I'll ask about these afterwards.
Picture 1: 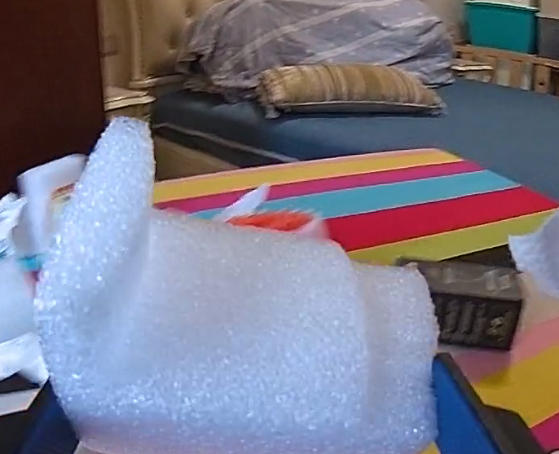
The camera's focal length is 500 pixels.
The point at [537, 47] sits 2.93 m from the camera.
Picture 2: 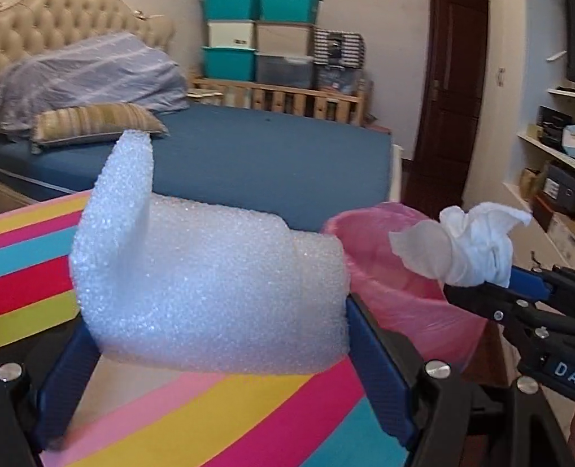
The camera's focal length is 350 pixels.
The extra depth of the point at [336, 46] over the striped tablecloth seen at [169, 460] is 2.56 m.
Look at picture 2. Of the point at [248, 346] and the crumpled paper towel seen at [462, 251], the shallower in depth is the point at [248, 346].
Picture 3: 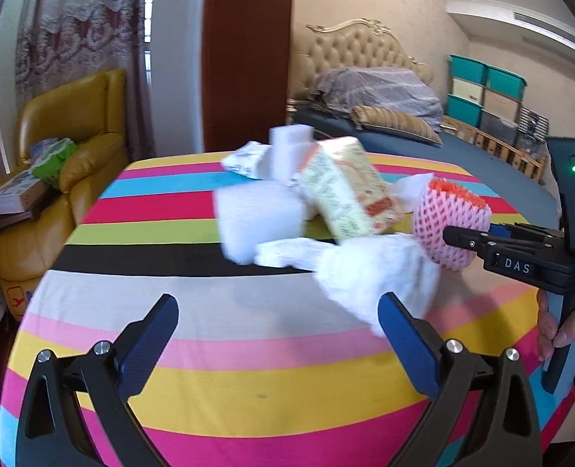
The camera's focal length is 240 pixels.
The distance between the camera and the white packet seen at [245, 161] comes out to 0.32 m.
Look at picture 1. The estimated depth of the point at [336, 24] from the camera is 1.85 m.
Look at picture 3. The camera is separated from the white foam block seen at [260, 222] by 0.19 m.
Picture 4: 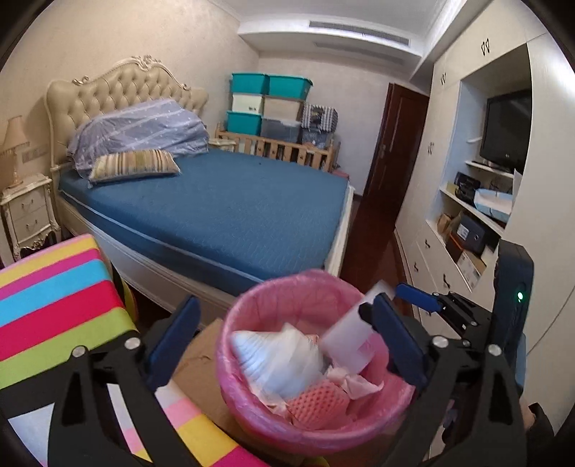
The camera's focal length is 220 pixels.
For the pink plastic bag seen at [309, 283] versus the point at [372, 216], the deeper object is the point at [372, 216].
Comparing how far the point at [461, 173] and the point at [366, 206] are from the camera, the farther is the point at [366, 206].
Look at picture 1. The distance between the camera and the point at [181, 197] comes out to 0.51 m.
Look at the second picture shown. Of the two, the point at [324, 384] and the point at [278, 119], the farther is the point at [278, 119].
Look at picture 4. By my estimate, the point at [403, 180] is 2.99 m from the camera.
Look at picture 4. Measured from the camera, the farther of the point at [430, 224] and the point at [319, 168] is the point at [319, 168].
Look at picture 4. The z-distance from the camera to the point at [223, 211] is 0.80 m.
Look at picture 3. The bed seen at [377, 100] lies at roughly 1.47 m from the camera.
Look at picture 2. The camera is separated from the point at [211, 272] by 0.10 m.
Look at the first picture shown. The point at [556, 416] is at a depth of 0.22 m.
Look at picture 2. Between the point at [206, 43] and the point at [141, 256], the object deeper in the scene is the point at [206, 43].
